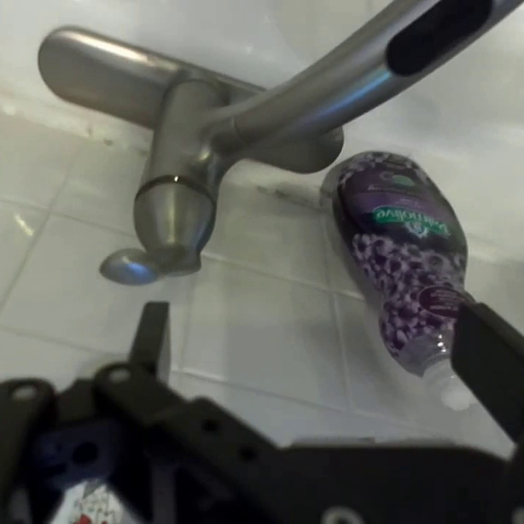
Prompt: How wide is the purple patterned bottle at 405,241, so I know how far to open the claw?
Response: around 8.2 centimetres

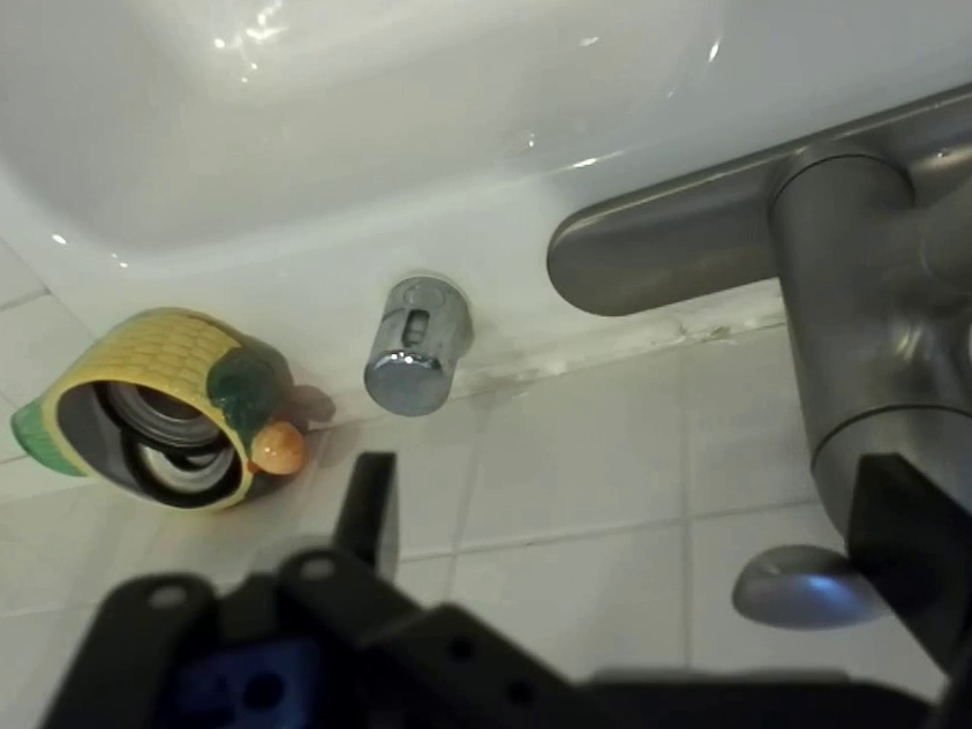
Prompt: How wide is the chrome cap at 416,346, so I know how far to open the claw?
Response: around 4.2 centimetres

